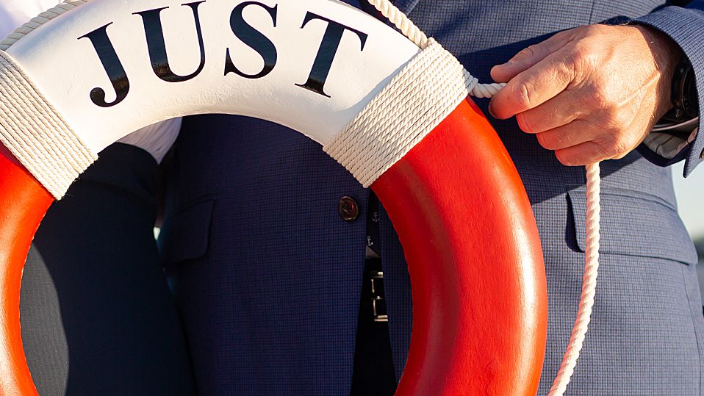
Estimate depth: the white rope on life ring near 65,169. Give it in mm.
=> Around 983 mm.
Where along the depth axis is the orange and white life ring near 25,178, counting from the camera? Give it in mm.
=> About 980 mm from the camera.
